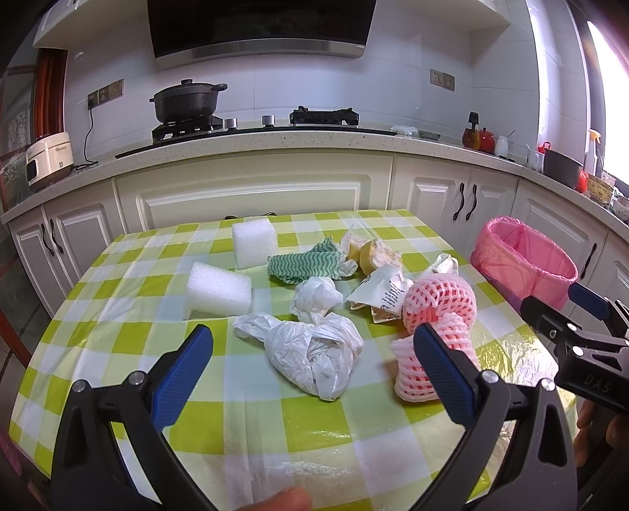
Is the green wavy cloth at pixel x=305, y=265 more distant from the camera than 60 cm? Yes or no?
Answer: no
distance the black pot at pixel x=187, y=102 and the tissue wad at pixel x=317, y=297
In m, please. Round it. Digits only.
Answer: 0.71
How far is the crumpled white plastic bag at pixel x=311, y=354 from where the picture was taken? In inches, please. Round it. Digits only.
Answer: 8
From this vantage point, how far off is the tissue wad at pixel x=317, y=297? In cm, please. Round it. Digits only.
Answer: 25
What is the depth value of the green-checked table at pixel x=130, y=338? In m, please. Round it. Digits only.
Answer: 0.24
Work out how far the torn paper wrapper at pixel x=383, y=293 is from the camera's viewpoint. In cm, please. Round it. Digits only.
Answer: 27
